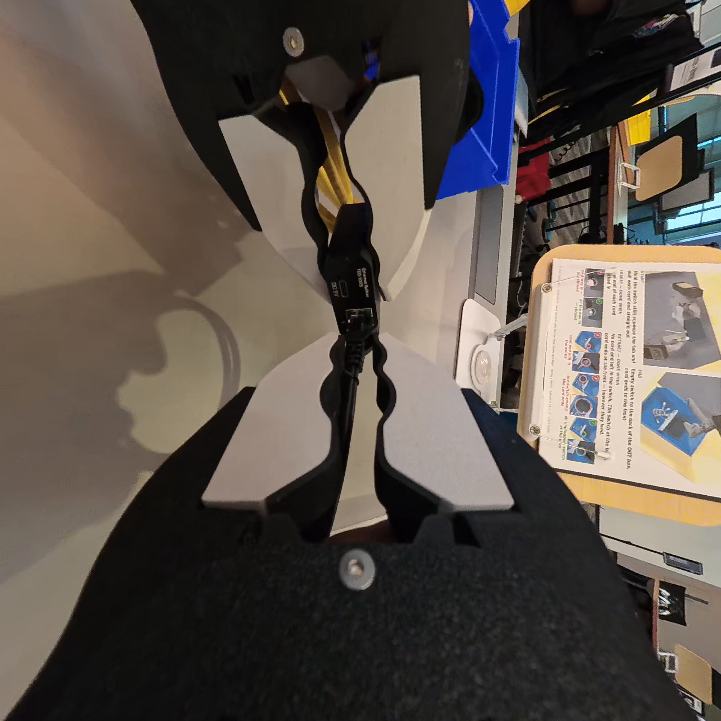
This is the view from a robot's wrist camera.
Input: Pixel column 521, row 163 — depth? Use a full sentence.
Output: Seen from the camera, pixel column 521, row 163 lies at a depth of 1022 mm.
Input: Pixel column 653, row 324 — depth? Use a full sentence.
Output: Seen from the camera, pixel column 653, row 324 lies at a depth of 384 mm.
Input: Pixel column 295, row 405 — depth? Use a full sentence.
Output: Seen from the camera, pixel column 295, row 405 lies at a depth of 87 mm.
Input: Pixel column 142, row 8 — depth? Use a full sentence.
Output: Seen from the camera, pixel column 142, row 8 lies at a depth of 84 mm.
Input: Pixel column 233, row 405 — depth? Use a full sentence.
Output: Seen from the camera, pixel column 233, row 405 lies at a depth of 86 mm.
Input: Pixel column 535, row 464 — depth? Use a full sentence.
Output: Seen from the camera, pixel column 535, row 464 lies at a depth of 71 mm.
